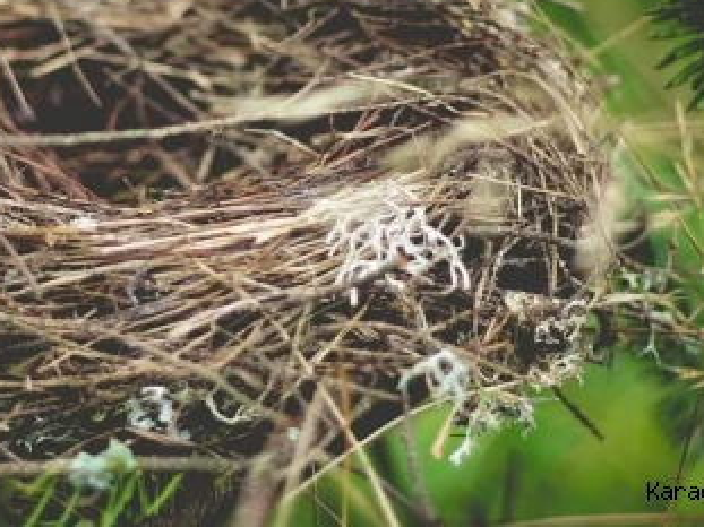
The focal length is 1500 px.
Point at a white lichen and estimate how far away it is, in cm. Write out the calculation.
Location: (388, 240)
Opposite edges: (320, 211), (469, 274)
Apparent size = √((469 − 320)² + (274 − 211)²) = 162 px
Physical size ≈ 2.2 cm
Depth = focal length × physical size / apparent size = 1500 × 2.2 / 162 = 20.4 cm
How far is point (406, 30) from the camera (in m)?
0.256
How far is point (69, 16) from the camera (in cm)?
28.0
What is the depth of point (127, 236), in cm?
21.5
